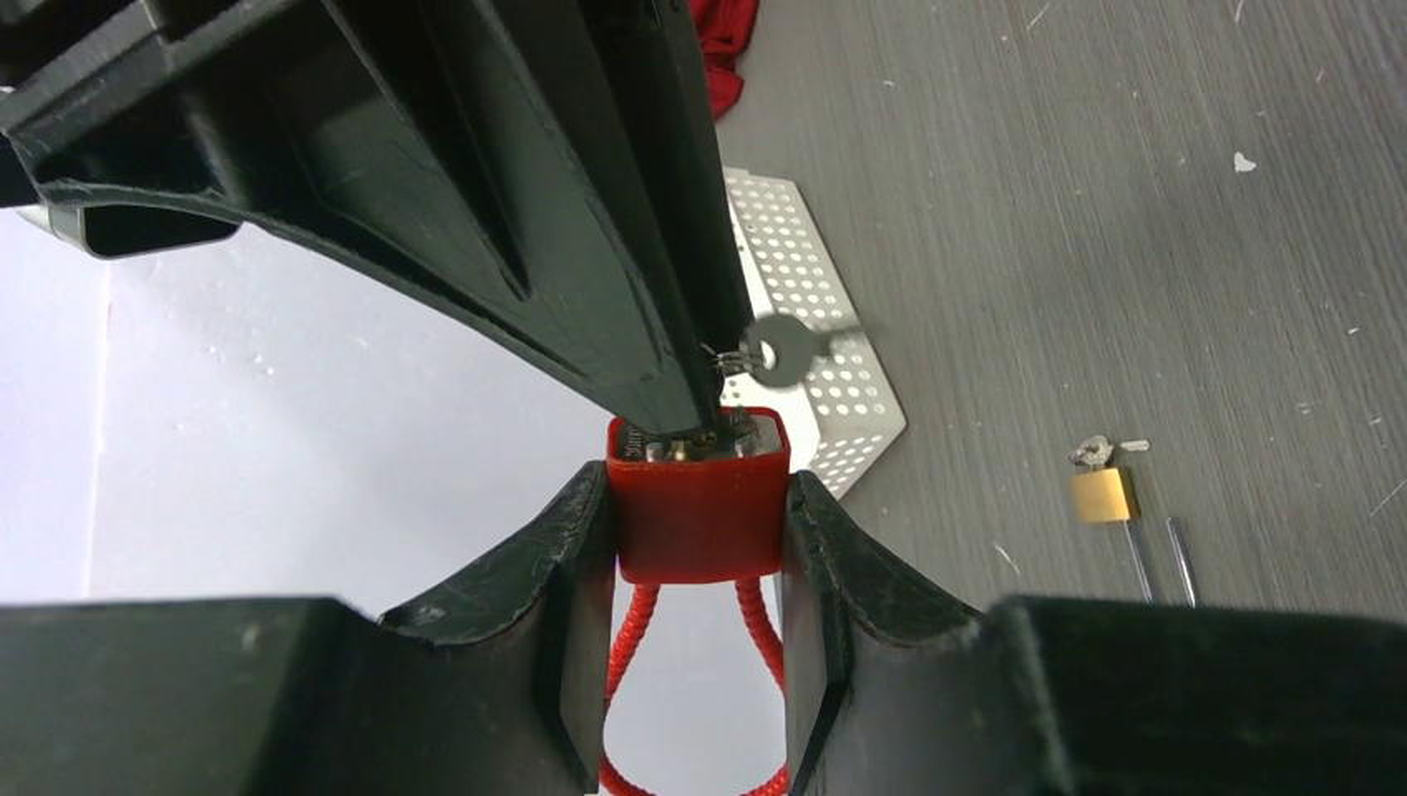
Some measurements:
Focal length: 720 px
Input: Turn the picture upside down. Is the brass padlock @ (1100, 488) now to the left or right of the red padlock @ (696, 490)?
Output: left
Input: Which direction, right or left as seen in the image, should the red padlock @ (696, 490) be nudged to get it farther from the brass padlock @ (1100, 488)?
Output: left
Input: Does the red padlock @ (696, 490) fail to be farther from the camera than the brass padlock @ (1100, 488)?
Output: yes
